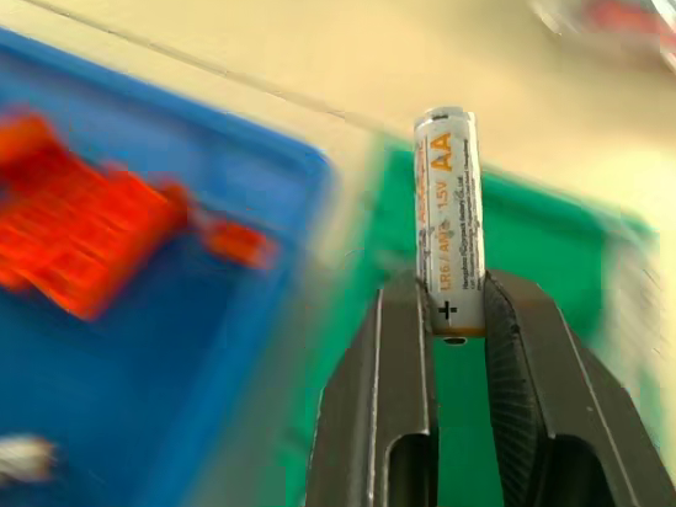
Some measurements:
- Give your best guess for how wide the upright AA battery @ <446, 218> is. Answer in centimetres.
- Around 1.3 centimetres, I'd say.
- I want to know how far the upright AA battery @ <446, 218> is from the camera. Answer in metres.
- Roughly 0.098 metres from the viewpoint.
